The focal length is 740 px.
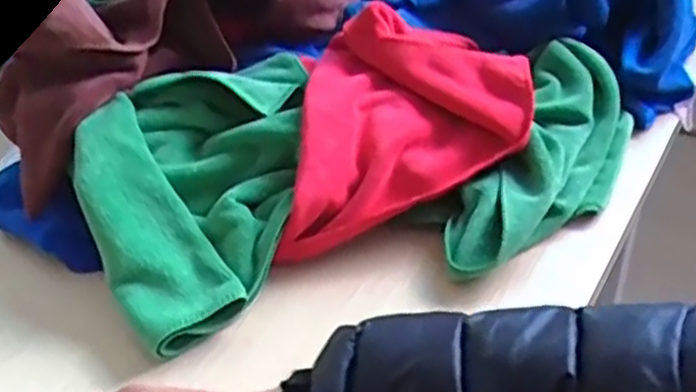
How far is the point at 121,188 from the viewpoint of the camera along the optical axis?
556 mm

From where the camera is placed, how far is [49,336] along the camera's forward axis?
1.767 feet

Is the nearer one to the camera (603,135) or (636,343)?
(636,343)

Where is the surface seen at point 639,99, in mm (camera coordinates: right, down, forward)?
(274, -91, 699)

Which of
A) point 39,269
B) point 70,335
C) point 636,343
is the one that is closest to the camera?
point 636,343

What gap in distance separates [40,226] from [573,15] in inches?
20.77

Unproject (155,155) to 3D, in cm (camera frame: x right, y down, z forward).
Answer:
(-15.3, -3.2, 59.1)

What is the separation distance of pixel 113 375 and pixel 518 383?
1.059ft

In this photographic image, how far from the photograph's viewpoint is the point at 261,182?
57.7 cm

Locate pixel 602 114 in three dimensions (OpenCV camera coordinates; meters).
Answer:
(0.226, -0.073, 0.661)

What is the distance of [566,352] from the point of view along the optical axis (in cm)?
28.4

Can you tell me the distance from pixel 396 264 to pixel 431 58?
0.601 feet

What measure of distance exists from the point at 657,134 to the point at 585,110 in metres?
0.083

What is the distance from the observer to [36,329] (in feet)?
1.784

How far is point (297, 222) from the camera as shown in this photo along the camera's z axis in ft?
1.810

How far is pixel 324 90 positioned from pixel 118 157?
17.1 centimetres

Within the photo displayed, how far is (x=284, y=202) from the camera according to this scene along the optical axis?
553 mm

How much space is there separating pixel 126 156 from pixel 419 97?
24.4 centimetres

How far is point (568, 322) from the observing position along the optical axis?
0.296 m

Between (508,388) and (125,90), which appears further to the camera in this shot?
(125,90)

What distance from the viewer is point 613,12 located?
70.8 cm

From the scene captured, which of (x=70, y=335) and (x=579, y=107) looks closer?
(x=70, y=335)

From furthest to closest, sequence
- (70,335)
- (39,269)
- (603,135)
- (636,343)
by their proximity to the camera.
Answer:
(603,135) > (39,269) > (70,335) > (636,343)
